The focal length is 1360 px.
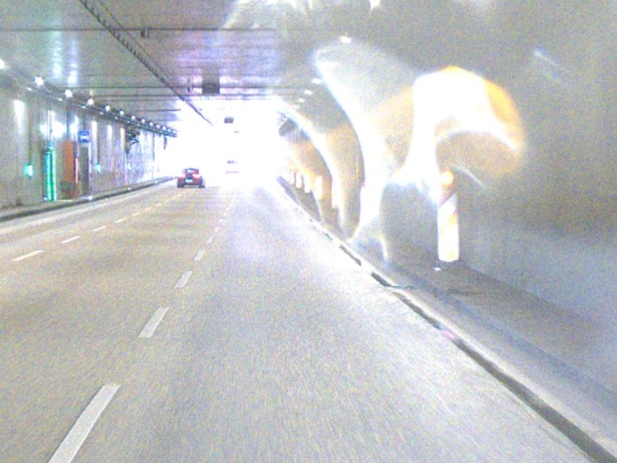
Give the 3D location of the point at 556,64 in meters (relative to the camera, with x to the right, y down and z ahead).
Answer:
(2.81, -1.81, 15.36)

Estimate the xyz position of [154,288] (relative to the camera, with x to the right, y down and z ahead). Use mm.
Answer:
(-2148, 758, 18980)

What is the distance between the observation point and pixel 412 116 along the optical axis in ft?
95.8

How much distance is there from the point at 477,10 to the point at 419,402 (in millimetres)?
12143

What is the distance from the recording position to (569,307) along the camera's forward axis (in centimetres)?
1467

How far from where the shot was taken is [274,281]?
64.8 feet

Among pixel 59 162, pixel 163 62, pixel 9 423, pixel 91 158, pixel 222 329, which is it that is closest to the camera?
pixel 9 423

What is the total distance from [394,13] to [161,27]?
29.6ft

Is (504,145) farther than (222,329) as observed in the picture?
Yes

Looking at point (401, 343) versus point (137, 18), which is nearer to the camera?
point (401, 343)

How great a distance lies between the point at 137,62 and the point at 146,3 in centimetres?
1633

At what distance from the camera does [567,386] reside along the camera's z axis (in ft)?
33.6

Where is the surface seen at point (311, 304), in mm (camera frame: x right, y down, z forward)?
(29, 843, 16432)

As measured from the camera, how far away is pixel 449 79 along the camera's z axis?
23.5 metres

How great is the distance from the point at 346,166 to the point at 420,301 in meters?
33.3

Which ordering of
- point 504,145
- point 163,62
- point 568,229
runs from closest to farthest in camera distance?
point 568,229
point 504,145
point 163,62

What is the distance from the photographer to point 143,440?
25.9 ft

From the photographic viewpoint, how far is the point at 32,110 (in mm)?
55291

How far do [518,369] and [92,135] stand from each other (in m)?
61.4

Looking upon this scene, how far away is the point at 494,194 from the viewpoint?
19.5m

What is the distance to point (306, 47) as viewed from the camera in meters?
41.2

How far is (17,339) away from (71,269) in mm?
9266
